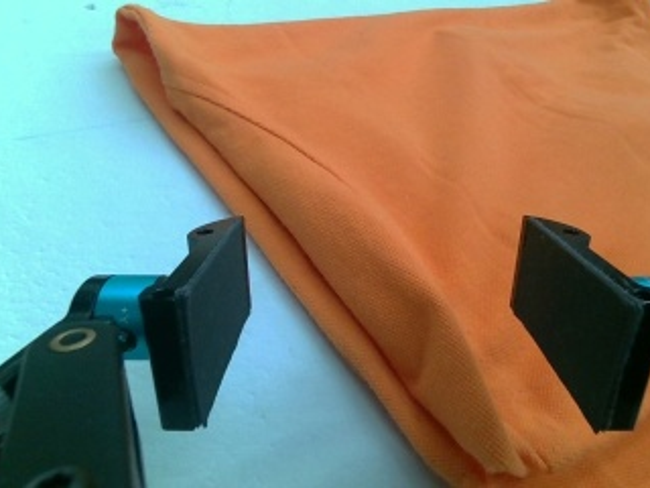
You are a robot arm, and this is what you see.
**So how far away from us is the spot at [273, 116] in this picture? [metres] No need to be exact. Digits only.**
0.20

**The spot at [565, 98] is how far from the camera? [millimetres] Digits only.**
275

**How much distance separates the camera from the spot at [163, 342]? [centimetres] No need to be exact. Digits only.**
7

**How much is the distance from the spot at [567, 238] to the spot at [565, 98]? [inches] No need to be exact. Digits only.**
9

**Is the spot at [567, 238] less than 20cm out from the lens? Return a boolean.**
True

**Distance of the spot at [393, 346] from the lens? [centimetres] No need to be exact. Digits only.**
12

